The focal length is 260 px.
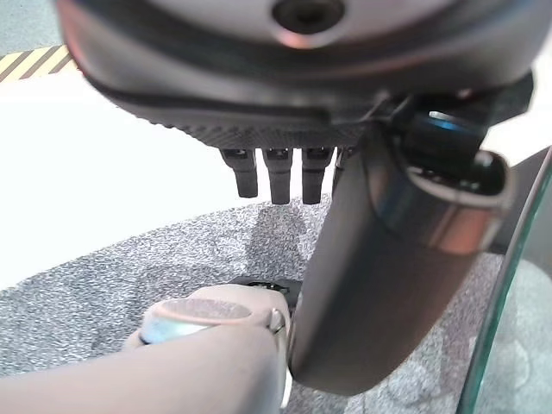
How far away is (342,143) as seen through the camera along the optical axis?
0.244 feet

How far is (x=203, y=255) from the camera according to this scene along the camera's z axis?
18.53 inches

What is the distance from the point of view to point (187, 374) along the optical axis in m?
0.100

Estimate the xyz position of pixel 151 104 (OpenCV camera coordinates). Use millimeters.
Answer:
(-34, -28, 64)

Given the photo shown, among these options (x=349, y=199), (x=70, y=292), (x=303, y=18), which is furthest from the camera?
(x=70, y=292)

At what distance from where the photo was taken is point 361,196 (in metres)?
0.065

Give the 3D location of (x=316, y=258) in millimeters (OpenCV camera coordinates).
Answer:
(10, 15, 94)

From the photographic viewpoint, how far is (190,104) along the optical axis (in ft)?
0.205

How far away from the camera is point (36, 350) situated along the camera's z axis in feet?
1.275

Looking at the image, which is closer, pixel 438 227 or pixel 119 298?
pixel 438 227

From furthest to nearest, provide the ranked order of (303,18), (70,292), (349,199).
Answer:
(70,292)
(349,199)
(303,18)

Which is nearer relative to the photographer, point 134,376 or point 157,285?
point 134,376

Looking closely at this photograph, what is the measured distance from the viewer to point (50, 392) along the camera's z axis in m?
0.066

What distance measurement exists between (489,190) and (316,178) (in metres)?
0.130

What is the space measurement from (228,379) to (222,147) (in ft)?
0.316

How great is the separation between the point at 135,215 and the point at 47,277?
160 millimetres

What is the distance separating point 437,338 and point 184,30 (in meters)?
0.585

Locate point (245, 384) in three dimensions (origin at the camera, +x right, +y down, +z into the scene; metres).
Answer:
(-0.020, 0.076, 0.119)

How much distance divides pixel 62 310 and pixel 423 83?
551 mm

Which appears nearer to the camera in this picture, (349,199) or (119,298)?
(349,199)

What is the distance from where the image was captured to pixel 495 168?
5.9 centimetres

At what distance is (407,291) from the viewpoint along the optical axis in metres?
0.075

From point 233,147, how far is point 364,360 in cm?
9.4
